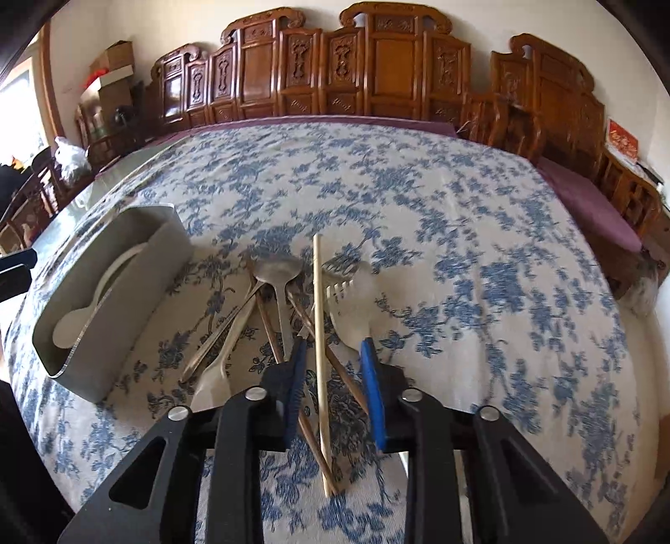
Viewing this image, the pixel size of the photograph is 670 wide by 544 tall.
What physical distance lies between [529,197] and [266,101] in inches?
51.74

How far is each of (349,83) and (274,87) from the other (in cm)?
40.0

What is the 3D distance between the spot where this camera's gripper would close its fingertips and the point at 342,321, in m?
0.062

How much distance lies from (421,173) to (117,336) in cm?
42.7

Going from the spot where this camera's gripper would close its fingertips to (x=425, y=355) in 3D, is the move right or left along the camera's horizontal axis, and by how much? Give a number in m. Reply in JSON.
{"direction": "right", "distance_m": 0.063}

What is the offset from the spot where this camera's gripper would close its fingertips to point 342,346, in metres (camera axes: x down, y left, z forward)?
(0.009, -0.005, 0.048)

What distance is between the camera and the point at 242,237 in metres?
0.262

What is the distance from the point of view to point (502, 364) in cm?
15.6

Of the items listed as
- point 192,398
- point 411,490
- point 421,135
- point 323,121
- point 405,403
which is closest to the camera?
point 411,490

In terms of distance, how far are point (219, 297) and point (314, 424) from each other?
134 mm

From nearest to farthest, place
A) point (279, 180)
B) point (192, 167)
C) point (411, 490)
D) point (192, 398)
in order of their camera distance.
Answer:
point (411, 490), point (192, 398), point (279, 180), point (192, 167)

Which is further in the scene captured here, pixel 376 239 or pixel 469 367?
pixel 376 239

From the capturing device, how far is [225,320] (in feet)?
0.608

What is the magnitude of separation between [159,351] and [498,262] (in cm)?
32.8

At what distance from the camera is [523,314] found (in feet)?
0.597

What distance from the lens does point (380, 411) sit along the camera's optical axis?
0.237 feet

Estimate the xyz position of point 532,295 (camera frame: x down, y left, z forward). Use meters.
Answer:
(0.013, -0.193, 0.194)

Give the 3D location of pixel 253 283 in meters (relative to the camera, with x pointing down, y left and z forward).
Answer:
(0.001, 0.069, 0.215)

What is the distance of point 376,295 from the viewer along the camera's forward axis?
0.674ft

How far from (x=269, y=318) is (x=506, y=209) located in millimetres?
330

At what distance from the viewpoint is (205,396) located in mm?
138

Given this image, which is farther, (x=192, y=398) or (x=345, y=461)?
(x=192, y=398)

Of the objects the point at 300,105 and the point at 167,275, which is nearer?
the point at 167,275

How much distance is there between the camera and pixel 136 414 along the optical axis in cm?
13.7

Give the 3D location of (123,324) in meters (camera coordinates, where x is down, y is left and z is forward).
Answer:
(0.035, 0.179, 0.164)

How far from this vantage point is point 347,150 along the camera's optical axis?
16.33 inches

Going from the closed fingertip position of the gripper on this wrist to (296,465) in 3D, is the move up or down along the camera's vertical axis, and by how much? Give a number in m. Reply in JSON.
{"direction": "down", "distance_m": 0.072}
